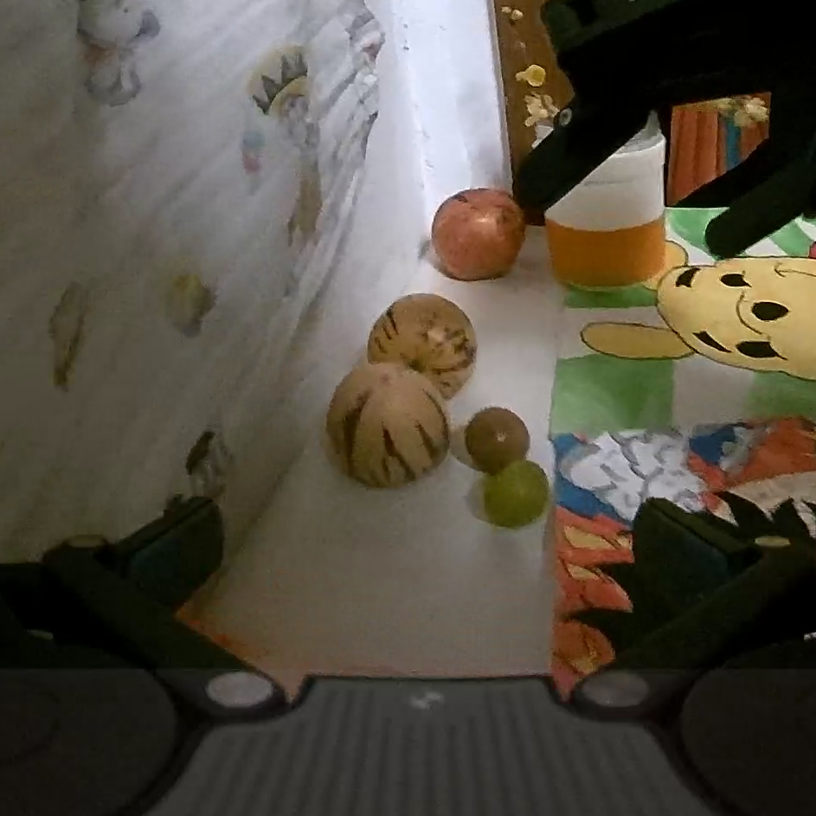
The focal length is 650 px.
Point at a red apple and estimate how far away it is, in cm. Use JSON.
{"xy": [479, 246], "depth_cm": 42.0}
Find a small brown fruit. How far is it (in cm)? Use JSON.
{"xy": [496, 438], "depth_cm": 26.1}
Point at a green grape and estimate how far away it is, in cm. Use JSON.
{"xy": [515, 494], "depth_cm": 23.8}
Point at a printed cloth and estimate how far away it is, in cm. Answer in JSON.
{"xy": [32, 138], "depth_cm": 11.0}
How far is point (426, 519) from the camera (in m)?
0.25
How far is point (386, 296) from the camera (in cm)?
40.7
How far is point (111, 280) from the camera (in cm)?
15.8
